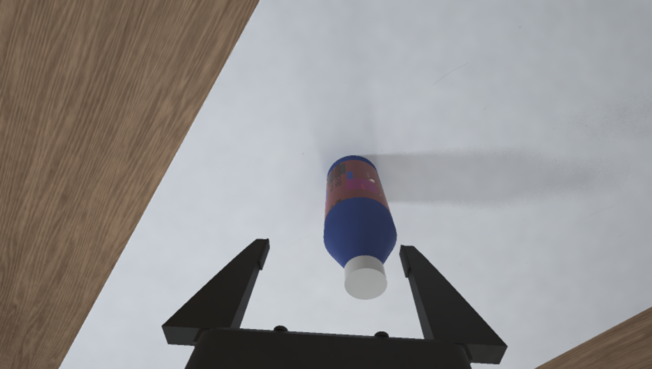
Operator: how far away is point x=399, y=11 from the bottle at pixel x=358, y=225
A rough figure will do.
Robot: The straight-line distance between the bottle at pixel x=358, y=225 and point x=399, y=11 is 208 millimeters.
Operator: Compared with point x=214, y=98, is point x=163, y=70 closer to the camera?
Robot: No
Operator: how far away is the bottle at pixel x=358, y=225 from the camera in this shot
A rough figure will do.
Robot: The depth of the bottle at pixel x=358, y=225 is 222 millimeters.
